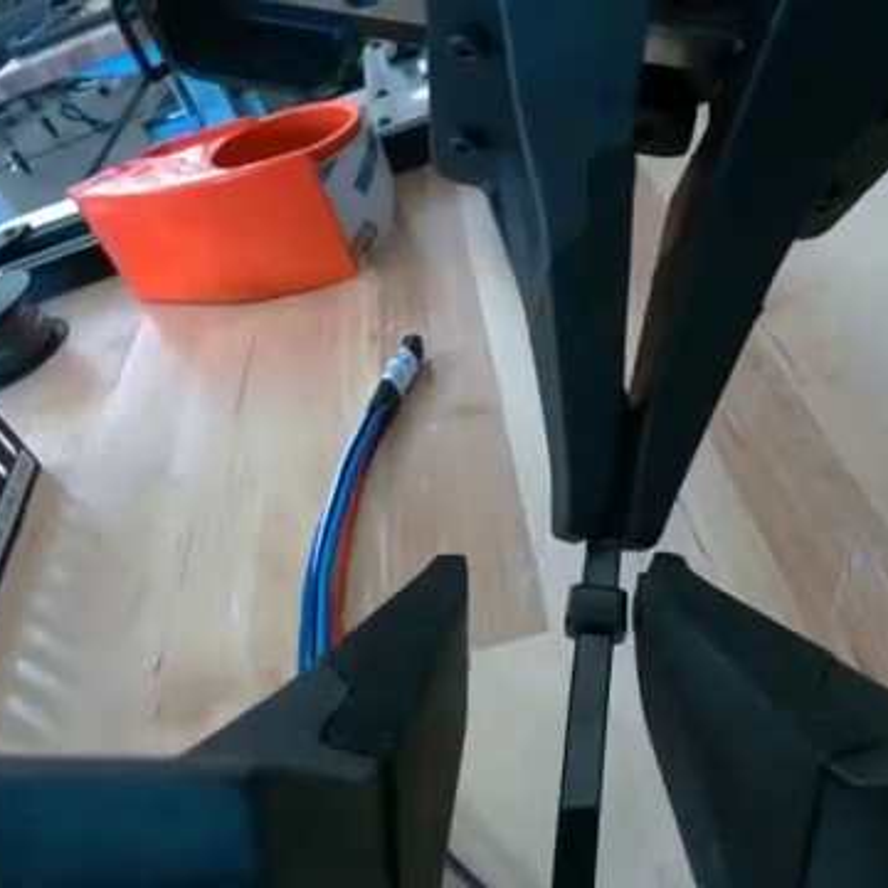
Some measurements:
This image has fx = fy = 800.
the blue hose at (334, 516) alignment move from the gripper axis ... 58 mm left and 52 mm down
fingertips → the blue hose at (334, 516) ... 158 mm
